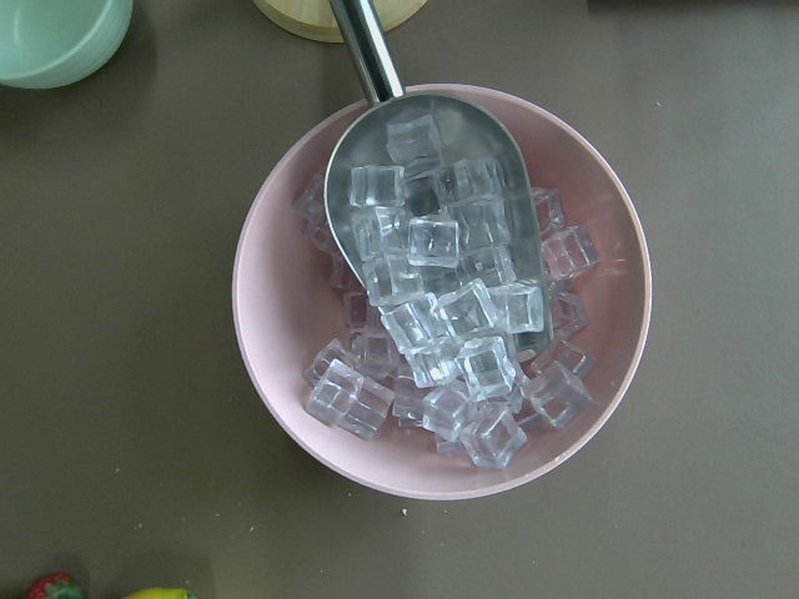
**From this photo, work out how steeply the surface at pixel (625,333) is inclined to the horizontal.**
79°

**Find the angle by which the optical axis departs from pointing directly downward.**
6°

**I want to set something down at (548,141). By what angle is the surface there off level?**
75°

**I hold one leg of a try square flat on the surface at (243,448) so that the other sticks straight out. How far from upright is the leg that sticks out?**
0°

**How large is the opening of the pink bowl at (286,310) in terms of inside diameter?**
19 centimeters

